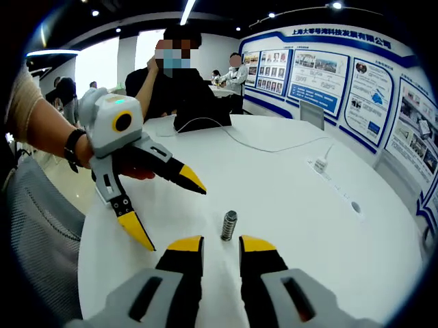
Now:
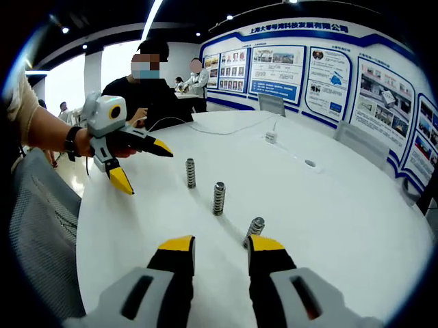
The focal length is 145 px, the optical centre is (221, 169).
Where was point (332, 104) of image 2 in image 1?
[370, 123]
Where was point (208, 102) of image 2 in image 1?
[245, 100]
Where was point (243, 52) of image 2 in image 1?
[285, 54]
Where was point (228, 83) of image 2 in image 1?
[267, 83]
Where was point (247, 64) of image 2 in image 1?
[288, 66]
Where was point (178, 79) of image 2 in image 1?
[215, 72]
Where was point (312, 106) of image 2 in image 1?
[351, 122]
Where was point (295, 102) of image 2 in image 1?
[335, 114]
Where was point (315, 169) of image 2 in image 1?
[360, 217]
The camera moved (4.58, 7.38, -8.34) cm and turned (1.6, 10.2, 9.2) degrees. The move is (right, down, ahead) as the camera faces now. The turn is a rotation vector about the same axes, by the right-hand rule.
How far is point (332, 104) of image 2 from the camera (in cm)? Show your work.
Match in image 1: (370, 123)
Lens distortion: too large to triangulate
Depth ≈ 139.1 cm
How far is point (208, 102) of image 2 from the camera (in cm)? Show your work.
Match in image 1: (245, 100)
Lens distortion: too large to triangulate
Depth ≈ 405.1 cm
